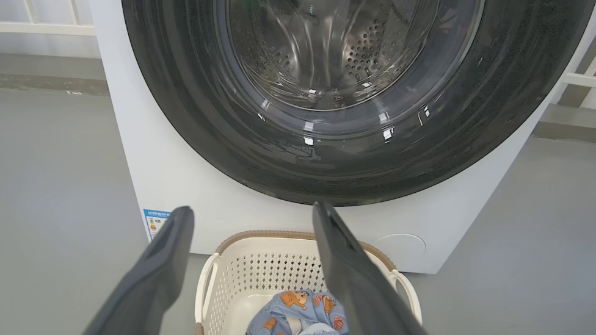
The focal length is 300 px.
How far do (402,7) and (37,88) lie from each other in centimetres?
127.0

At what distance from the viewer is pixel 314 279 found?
1.776ft

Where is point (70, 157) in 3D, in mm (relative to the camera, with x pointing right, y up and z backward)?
(-611, 25, -743)

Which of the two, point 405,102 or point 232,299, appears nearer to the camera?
point 405,102

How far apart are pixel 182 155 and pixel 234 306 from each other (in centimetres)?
27.5

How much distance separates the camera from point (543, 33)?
0.316m

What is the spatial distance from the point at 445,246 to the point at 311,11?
1.494 feet

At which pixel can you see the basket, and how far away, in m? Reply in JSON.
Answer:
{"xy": [251, 270], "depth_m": 0.521}

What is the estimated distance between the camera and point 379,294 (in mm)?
70

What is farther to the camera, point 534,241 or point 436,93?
point 534,241

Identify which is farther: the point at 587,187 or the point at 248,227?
the point at 587,187

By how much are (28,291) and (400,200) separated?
642mm

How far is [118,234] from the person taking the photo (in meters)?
0.584

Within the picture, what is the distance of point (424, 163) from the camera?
0.402 m

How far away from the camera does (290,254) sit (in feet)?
1.697

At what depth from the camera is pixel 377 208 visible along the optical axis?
0.507 metres

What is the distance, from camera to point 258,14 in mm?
362

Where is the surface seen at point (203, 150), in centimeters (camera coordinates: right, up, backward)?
(-12.7, 2.2, -39.4)
